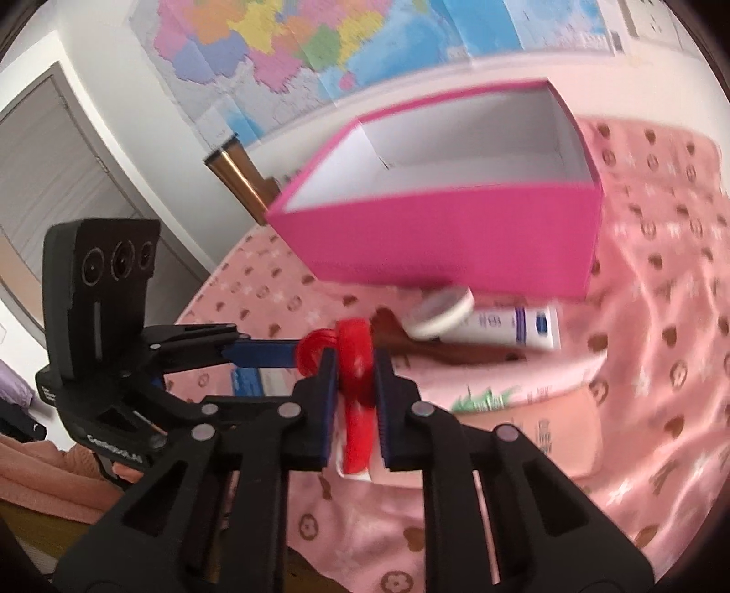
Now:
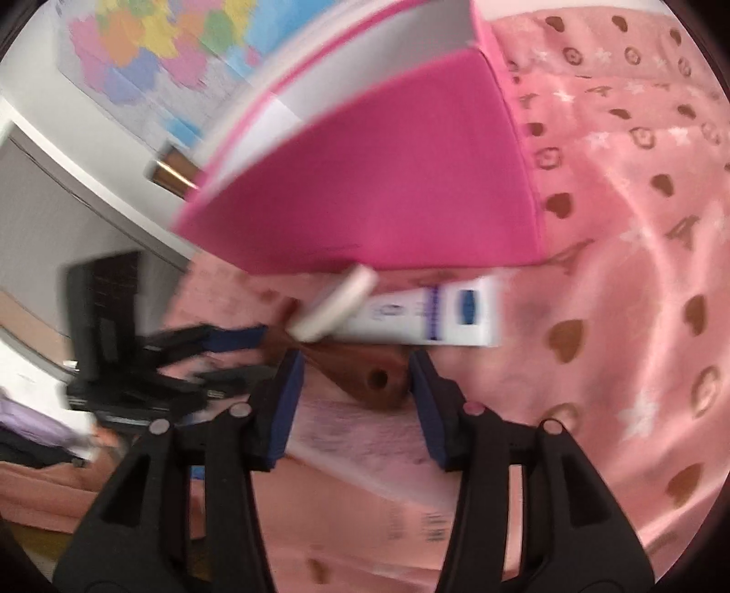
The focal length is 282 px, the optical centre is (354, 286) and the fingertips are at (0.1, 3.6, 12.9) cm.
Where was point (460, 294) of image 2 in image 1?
[536, 314]
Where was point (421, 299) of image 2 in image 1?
[512, 315]
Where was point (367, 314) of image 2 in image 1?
[475, 322]
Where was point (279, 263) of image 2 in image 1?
[366, 272]
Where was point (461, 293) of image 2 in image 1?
[537, 314]
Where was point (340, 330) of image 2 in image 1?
[449, 333]
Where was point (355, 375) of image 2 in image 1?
[472, 364]
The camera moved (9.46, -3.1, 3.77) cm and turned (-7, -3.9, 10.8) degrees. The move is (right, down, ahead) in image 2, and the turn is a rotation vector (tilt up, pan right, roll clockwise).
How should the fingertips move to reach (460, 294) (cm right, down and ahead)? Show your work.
Match in image 1: (536, 314)
Lens distortion: too large to triangulate
Depth ≈ 12.6 cm
Right of the camera ≈ 5.0 cm
Down from the camera ≈ 0.4 cm
From the fingertips = (right, down, depth) - fingertips = (5.0, 0.4, 12.6) - (0.1, 3.6, 12.9) = (4.9, -3.2, -0.3) cm
Between the fingers? no
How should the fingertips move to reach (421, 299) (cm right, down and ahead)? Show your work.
Match in image 1: (512, 315)
Lens distortion: too large to triangulate
Depth ≈ 13.4 cm
Right of the camera = (x - centre x) × depth / focal length = (421 - 354) × 13.4 / 282 = 3.2 cm
Down from the camera = (y - centre y) × depth / focal length = (299 - 286) × 13.4 / 282 = 0.6 cm
From the fingertips = (right, down, depth) - fingertips = (3.2, 0.6, 13.4) - (0.1, 3.6, 12.9) = (3.1, -3.0, 0.5) cm
Between the fingers? no
